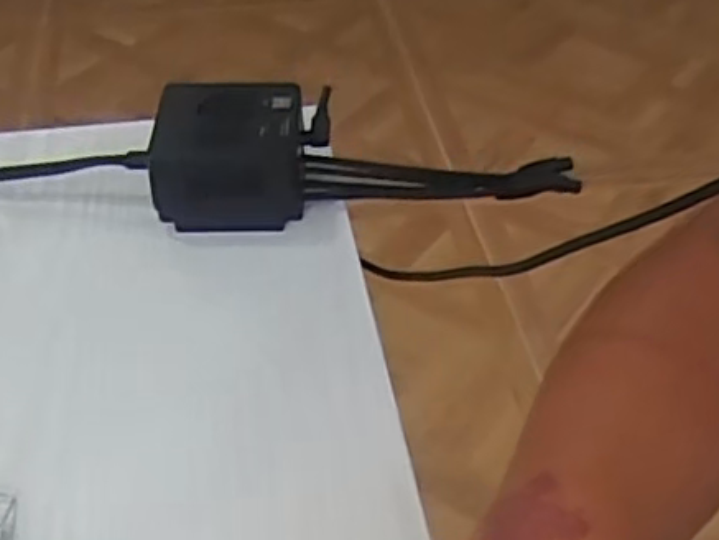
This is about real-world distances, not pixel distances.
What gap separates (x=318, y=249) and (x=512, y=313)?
0.988 metres

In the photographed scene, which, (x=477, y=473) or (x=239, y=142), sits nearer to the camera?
(x=239, y=142)

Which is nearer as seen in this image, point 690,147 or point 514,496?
point 514,496

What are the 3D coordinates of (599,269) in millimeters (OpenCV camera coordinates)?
(410, -1, 1590)

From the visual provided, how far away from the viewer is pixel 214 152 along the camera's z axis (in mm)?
495

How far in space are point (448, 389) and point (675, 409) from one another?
3.177ft

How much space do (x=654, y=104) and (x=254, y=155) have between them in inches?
65.54

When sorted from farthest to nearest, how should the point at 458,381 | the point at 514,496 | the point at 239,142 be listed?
the point at 458,381 → the point at 239,142 → the point at 514,496

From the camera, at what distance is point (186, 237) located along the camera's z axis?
51.1 centimetres

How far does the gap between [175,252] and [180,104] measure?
0.080m

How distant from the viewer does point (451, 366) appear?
135.8 cm

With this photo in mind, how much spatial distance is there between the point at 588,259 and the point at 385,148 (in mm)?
612

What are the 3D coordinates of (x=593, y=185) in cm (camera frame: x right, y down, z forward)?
(45.0, -16.3, 179.6)

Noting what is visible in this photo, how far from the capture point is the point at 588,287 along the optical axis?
60.23 inches

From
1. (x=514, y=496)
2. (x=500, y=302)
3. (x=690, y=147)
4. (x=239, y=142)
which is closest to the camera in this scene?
(x=514, y=496)

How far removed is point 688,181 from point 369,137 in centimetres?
66.3

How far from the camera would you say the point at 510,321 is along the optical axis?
4.780ft

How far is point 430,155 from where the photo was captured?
2.100m

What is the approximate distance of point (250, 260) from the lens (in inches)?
19.98

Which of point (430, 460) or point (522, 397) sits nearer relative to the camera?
point (430, 460)

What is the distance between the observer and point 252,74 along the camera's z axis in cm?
249.3

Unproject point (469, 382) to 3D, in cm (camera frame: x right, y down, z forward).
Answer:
(15.7, 16.0, 133.1)

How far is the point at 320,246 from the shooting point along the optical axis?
1.682 feet
